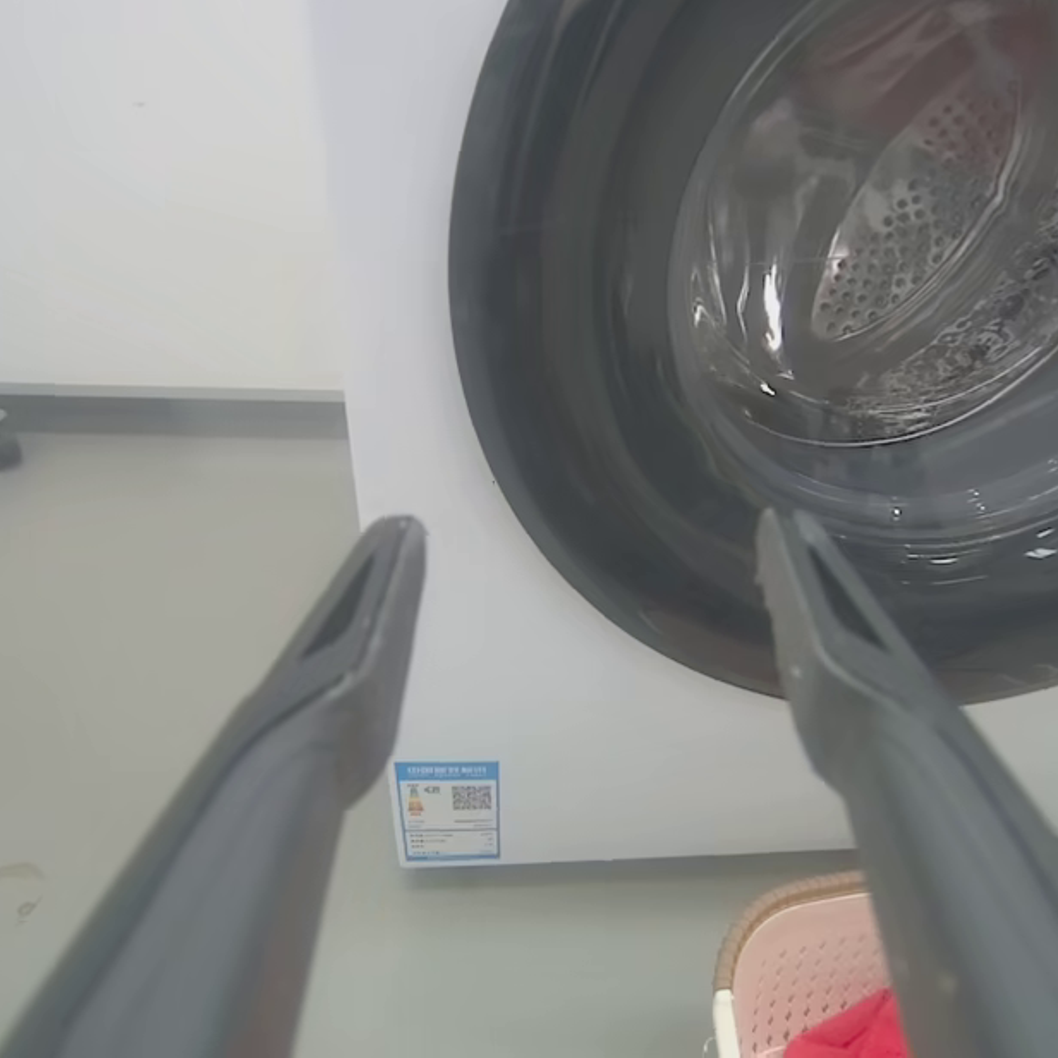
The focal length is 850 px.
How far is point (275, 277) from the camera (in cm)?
105.1
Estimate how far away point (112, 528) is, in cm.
98.3
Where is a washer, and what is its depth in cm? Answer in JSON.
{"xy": [943, 167], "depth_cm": 37.7}
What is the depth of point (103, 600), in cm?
87.5
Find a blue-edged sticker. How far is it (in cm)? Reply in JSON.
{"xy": [447, 789], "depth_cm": 55.9}
